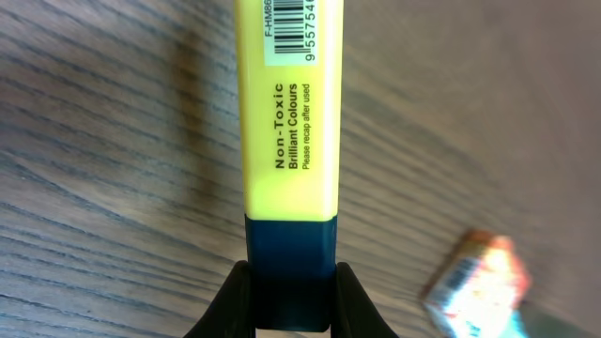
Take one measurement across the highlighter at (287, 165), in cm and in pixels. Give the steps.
Actual size ≈ 2.3 cm
Edge pixels: (242, 165), (338, 165)
Size in the image = 338 - 242 = 96 px
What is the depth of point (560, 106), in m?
0.288
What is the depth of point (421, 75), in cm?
19.0
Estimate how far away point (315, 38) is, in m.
0.066
